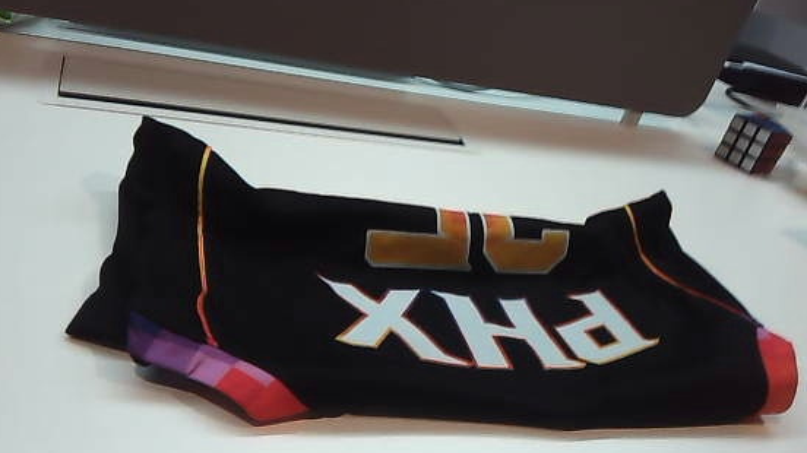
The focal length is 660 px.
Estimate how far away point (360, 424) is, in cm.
32.3
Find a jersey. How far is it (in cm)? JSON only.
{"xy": [432, 316], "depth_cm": 39.6}
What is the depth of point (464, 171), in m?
0.63
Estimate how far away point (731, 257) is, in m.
0.63
